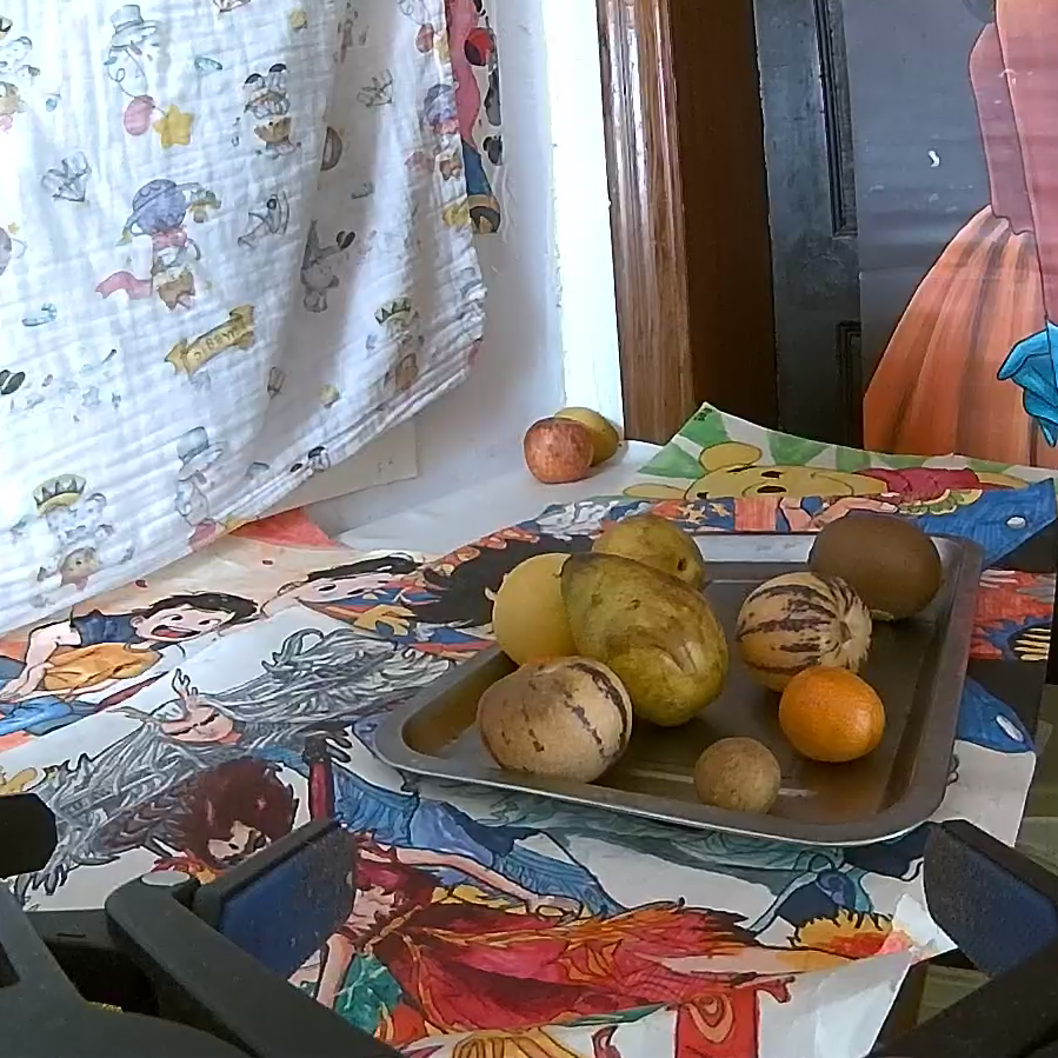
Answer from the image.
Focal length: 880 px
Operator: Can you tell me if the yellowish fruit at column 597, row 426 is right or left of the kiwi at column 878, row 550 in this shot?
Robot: Left.
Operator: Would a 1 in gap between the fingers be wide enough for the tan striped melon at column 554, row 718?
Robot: Nope.
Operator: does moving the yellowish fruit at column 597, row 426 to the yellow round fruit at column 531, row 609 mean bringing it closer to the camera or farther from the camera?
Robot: Closer.
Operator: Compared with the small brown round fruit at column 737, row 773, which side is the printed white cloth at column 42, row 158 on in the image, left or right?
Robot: Left.
